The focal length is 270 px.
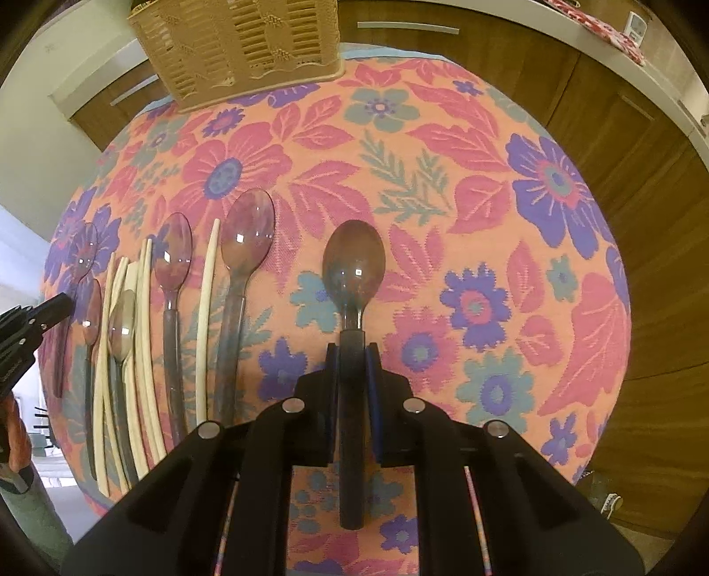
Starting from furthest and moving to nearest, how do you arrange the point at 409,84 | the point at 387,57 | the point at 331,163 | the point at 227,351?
the point at 387,57 > the point at 409,84 > the point at 331,163 > the point at 227,351

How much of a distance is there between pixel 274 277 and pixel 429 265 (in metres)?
0.083

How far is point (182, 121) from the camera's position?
0.204 m

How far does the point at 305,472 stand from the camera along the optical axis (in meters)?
0.113

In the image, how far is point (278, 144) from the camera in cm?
17.6

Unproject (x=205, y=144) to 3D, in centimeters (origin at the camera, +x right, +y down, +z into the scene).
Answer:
(-12.7, -12.4, 18.6)

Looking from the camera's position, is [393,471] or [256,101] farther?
[256,101]

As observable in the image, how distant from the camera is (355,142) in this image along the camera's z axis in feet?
0.563

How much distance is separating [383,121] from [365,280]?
0.433 feet

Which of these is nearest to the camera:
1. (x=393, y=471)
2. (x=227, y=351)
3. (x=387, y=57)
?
(x=393, y=471)

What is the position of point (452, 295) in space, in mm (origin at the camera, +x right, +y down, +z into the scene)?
(52, 4, 136)

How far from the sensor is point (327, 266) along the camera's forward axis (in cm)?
13.8

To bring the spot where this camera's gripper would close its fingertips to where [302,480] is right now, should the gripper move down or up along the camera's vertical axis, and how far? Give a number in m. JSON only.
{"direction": "down", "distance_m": 0.061}

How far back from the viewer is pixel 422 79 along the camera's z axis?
19.8 centimetres

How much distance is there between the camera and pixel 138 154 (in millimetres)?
196

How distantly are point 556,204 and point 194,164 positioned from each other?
282 millimetres

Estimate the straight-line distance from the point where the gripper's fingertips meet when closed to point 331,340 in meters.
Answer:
0.016

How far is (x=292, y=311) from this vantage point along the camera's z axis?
138 mm

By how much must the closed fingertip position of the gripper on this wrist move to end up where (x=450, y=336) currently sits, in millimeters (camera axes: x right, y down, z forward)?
(48, -12, 1)

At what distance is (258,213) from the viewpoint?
0.499ft

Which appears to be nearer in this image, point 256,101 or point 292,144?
point 292,144

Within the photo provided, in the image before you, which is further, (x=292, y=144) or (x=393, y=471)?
(x=292, y=144)

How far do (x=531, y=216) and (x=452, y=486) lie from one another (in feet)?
0.552

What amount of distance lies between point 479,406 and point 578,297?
9.7 cm

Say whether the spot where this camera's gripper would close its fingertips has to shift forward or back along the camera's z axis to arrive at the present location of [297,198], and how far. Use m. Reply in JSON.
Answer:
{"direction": "forward", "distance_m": 0.030}

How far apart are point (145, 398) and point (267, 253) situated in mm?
121

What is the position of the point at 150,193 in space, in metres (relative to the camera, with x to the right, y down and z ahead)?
(-0.172, -0.081, 0.174)
